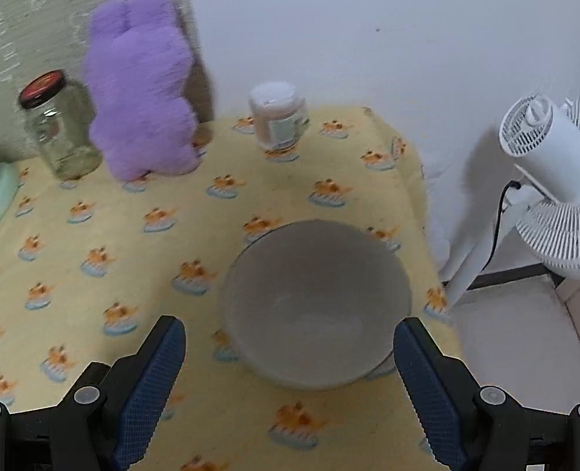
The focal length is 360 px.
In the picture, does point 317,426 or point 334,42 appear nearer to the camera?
point 317,426

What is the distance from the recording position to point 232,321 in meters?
0.23

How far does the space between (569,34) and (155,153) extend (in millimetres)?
654

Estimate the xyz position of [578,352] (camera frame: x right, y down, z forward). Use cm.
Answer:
(98.7, 40.7, 89.1)

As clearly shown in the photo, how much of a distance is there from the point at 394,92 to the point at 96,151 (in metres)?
0.43

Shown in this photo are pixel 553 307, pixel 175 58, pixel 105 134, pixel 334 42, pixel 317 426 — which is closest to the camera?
pixel 317 426

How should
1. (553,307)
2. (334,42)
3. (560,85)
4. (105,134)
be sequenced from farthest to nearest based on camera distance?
1. (553,307)
2. (560,85)
3. (334,42)
4. (105,134)

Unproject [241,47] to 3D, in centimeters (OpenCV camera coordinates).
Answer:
(-6.2, -24.0, 41.3)

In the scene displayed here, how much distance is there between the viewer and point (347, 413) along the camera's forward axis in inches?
9.97

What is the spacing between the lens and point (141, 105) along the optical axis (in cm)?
34.8

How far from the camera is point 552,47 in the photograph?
409mm

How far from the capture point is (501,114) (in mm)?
522

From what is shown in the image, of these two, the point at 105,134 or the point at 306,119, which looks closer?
the point at 105,134

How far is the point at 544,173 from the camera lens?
0.38 metres

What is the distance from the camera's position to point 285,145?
0.43m

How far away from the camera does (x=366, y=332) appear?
24.6 cm

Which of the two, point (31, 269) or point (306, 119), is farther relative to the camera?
point (306, 119)

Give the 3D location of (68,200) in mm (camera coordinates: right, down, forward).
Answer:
(-291, -45, 409)

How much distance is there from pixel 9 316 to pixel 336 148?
1.453 feet

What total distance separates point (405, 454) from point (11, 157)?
0.70 m

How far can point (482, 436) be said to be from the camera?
0.210ft

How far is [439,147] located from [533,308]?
2.718ft

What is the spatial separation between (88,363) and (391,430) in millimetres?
270
